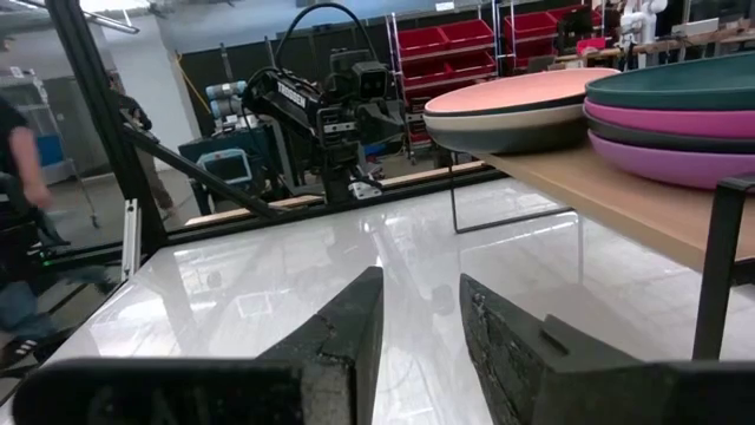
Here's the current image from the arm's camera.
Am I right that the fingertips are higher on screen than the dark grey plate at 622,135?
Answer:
No.
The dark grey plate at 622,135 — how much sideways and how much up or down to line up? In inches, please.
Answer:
Aiming the tool tip at the dark grey plate at 622,135 without moving forward requires 5.2 inches right and 0.8 inches up.
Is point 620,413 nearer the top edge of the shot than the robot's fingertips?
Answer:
No.
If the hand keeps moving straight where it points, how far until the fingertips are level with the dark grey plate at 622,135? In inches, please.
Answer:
To be level with the dark grey plate at 622,135, the gripper must still advance 5.0 inches.
